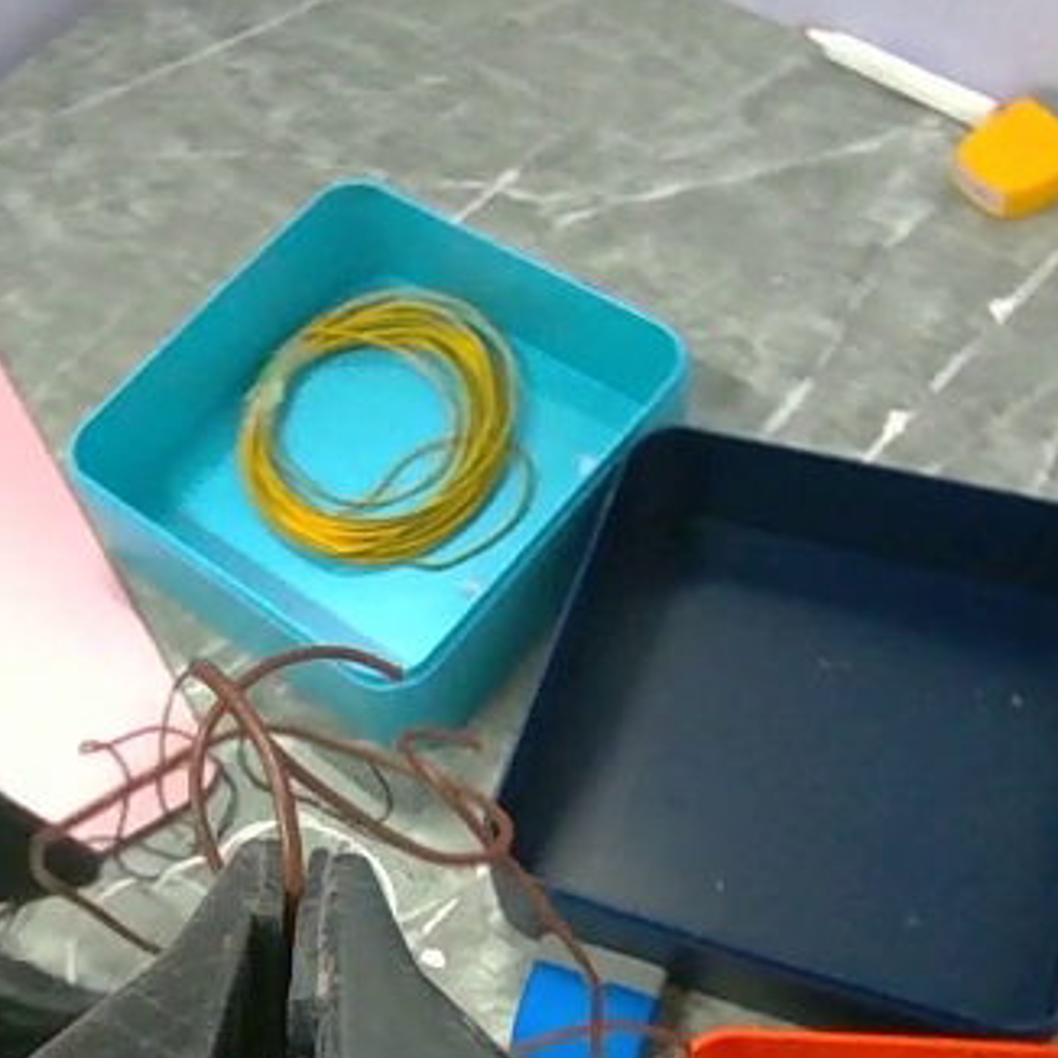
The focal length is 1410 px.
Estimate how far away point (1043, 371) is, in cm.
55.9
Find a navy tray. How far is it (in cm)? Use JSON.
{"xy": [819, 764], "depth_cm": 50.0}
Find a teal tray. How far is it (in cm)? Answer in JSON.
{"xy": [352, 258], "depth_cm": 61.9}
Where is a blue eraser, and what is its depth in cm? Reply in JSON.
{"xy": [553, 1004], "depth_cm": 45.9}
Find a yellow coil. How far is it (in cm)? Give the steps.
Location: (371, 527)
Edge pixels: (237, 454), (517, 414)
Size in pixels = √((517 - 237)² + (454 - 414)²) = 283 px
True size ≈ 11.8 cm
Distance = focal length × true size / size in pixels = 1410 × 11.8 / 283 = 58.8 cm
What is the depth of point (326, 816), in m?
0.528
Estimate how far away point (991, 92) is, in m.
0.620
